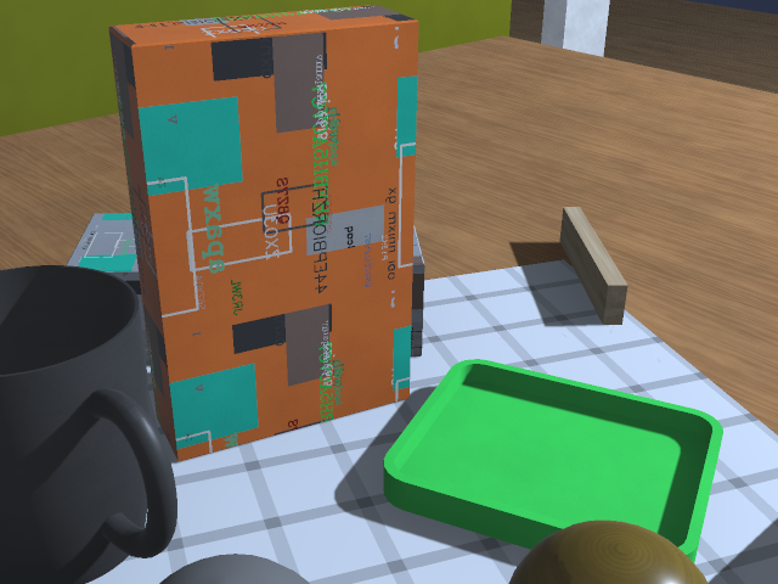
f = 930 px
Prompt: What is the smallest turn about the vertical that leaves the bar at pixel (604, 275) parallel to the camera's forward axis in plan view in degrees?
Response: 3 degrees.

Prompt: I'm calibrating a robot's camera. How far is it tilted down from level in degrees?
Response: 27 degrees.

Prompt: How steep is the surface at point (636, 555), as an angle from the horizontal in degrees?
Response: 9 degrees.

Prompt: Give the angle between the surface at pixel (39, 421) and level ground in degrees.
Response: 89 degrees.

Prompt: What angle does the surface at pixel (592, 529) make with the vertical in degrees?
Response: 64 degrees.

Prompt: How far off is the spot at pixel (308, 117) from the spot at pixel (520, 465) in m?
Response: 0.17m.

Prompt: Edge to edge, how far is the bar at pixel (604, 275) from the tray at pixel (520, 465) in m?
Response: 0.09m.

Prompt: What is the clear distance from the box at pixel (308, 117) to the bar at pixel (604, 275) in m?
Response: 0.13m.

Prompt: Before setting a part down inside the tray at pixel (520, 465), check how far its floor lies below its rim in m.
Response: 0.01m.

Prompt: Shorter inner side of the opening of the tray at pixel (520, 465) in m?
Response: 0.10m.

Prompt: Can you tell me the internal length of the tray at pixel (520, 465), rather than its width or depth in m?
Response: 0.12m.

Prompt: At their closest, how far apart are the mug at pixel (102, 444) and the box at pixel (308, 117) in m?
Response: 0.02m.

